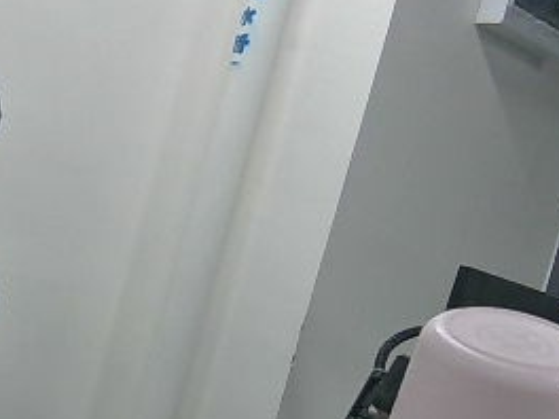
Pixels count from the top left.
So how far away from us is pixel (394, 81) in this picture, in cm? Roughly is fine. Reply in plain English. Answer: In camera coordinates, pixel (394, 81) has a depth of 263 centimeters.
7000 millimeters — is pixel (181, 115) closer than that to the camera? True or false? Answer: True
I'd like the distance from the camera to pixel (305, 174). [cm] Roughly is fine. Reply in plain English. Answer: Looking through the camera, pixel (305, 174) is about 268 centimeters away.
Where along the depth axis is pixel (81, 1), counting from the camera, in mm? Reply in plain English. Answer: From the lens, pixel (81, 1) is about 2812 millimeters away.
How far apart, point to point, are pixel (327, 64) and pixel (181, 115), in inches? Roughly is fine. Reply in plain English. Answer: Between pixel (327, 64) and pixel (181, 115), the distance is 22 inches.
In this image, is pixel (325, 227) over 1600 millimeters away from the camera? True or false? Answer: True
